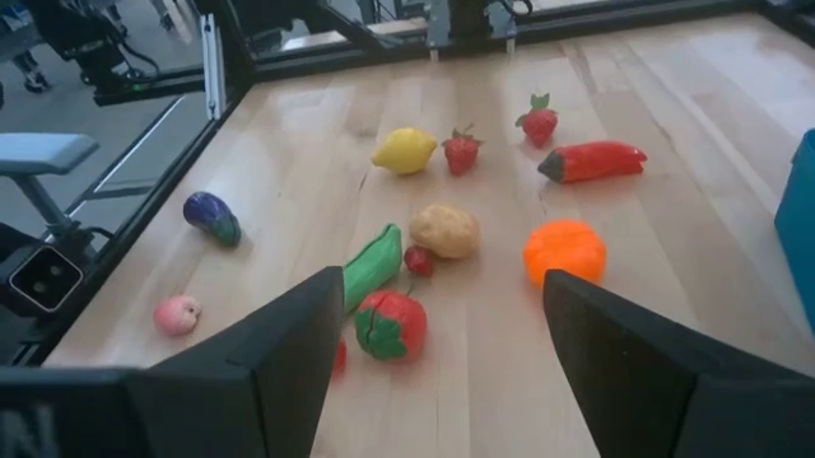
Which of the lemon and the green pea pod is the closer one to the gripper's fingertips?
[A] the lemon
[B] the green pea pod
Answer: B
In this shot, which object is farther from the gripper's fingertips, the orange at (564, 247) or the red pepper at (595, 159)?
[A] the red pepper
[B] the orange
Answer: A
